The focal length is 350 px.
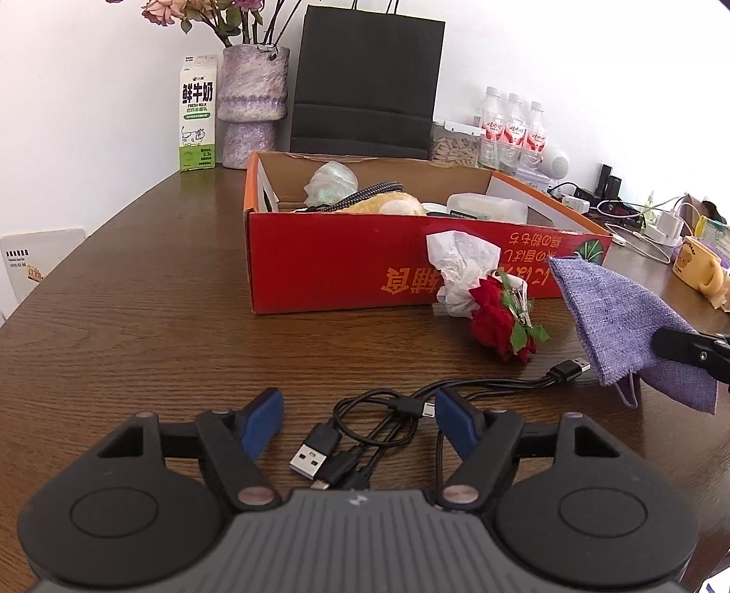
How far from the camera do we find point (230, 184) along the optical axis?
19.98 inches

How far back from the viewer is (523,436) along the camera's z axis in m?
0.09

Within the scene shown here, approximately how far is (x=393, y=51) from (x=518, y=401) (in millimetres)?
599

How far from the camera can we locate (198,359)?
184 mm

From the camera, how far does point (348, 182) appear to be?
1.194ft

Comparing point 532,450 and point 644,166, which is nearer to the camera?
point 532,450

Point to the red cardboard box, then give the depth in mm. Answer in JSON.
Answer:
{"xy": [339, 266], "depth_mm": 217}

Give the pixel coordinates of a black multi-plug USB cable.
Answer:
(376,423)

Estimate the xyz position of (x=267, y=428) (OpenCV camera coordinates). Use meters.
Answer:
(-0.038, 0.051, 0.124)

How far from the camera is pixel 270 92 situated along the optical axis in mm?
525

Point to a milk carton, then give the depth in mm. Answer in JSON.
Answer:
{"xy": [197, 121], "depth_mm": 543}

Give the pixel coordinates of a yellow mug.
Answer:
[699,271]

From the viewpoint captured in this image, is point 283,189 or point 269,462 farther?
point 283,189

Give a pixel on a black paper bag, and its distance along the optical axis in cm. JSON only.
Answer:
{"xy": [367, 84], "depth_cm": 54.2}

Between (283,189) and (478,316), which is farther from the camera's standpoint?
(283,189)

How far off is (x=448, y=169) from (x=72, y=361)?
460 millimetres

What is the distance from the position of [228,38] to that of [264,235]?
54.1cm

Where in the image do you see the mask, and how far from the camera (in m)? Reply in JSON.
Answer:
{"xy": [615, 317], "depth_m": 0.169}

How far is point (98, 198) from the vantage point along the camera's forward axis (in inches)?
25.96

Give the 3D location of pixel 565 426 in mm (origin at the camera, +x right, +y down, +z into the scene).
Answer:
(58, 37, 83)

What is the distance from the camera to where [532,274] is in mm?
269

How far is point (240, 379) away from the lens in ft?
0.58

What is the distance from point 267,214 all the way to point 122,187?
742 mm
